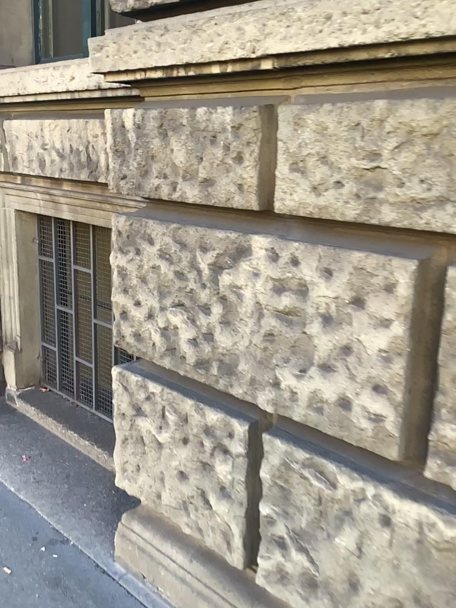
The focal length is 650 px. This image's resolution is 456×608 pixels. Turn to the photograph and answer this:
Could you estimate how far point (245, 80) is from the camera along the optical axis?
163cm

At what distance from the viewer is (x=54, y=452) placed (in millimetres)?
3097

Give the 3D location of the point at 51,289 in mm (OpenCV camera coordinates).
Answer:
(-940, -79, 3476)

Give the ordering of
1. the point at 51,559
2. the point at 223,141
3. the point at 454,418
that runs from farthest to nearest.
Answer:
the point at 51,559, the point at 223,141, the point at 454,418

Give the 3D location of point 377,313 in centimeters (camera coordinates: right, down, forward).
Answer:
(32, 2, 139)

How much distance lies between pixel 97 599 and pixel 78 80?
193 cm

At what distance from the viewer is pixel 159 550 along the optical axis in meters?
2.18

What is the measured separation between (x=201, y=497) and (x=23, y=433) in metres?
1.63

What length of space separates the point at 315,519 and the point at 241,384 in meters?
0.39

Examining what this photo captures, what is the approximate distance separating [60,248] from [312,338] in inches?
85.2

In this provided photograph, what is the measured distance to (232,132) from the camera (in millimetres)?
1635

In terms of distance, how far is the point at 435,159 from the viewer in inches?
48.9

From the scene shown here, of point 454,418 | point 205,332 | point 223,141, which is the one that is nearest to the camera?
point 454,418

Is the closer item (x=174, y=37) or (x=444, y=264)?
(x=444, y=264)

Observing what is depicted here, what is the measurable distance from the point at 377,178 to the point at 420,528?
74 cm

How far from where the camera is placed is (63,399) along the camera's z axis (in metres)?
3.52

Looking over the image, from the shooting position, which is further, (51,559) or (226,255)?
(51,559)

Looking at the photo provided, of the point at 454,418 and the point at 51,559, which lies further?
the point at 51,559

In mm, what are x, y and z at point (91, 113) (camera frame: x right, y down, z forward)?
(-551, -767, 2635)

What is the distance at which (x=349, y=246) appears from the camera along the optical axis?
57.2 inches

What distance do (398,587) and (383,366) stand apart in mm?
503

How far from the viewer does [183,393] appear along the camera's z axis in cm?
196

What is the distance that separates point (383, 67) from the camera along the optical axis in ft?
4.45
